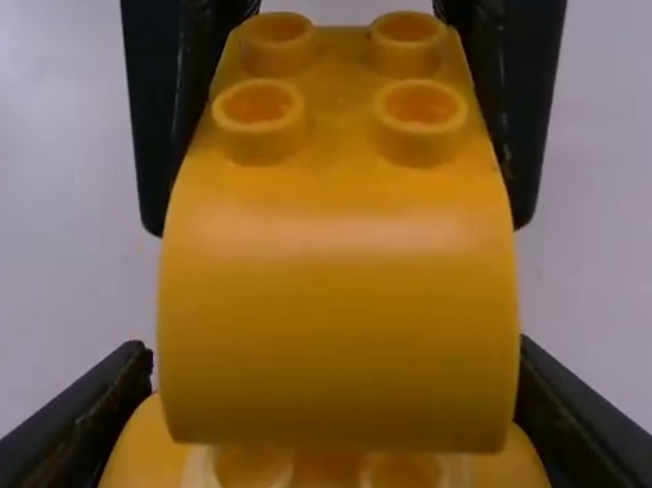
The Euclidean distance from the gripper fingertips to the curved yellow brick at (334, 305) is 0.051 meters.
